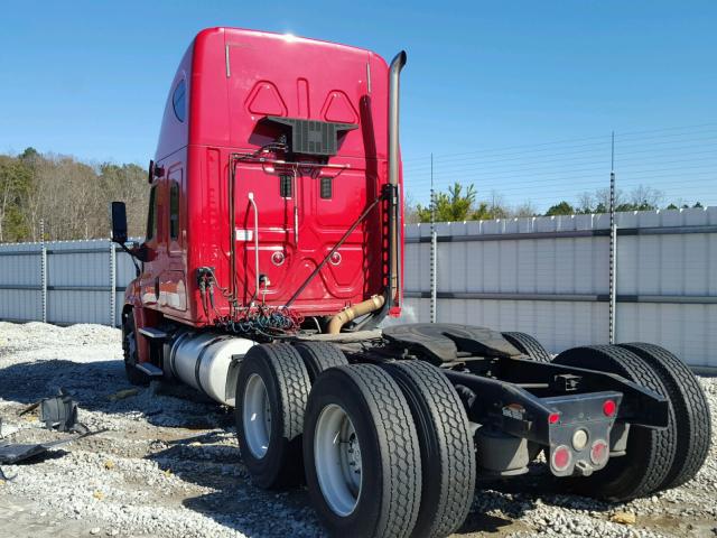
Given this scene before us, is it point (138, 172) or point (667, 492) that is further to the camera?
point (138, 172)

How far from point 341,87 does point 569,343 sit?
19.6 ft

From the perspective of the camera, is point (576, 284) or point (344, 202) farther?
point (576, 284)

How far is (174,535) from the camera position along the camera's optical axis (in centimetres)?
417

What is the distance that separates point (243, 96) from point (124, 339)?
14.9 ft

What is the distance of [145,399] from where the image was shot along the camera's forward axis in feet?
28.2

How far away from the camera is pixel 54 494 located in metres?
4.88

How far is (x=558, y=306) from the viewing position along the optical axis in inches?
445

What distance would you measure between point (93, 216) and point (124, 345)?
4780 cm

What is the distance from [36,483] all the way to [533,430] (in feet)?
11.9

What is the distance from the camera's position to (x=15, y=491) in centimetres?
502

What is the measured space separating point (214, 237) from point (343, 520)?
3.74m

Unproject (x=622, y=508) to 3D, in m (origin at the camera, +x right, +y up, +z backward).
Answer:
(1.71, -1.55, -4.60)

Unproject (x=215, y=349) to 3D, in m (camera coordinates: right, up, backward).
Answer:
(-1.41, -0.79, -7.04)

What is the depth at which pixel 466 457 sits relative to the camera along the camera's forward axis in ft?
12.3

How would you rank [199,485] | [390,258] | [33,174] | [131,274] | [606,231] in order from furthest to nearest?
[33,174], [131,274], [606,231], [390,258], [199,485]

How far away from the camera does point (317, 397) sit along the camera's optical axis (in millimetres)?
4340

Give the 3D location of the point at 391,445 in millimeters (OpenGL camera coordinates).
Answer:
(172, -919, -3705)

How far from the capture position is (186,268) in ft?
23.3

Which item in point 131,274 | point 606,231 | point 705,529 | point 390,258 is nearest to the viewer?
point 705,529

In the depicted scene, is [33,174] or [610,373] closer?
[610,373]

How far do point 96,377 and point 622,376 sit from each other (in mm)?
8131

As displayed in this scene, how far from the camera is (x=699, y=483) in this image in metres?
5.12
